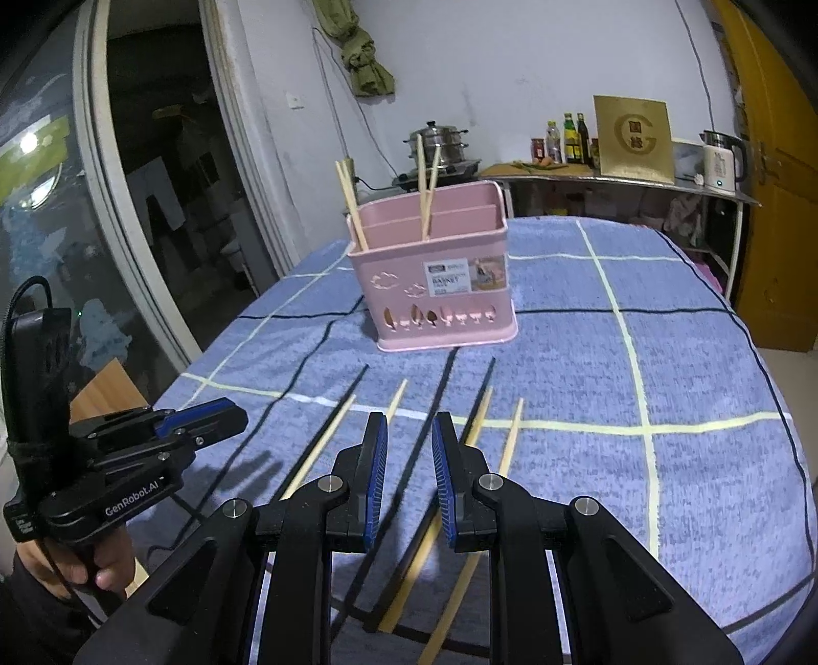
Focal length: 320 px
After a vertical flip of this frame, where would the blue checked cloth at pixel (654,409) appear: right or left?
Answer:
Right.
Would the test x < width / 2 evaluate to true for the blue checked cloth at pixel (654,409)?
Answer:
No.
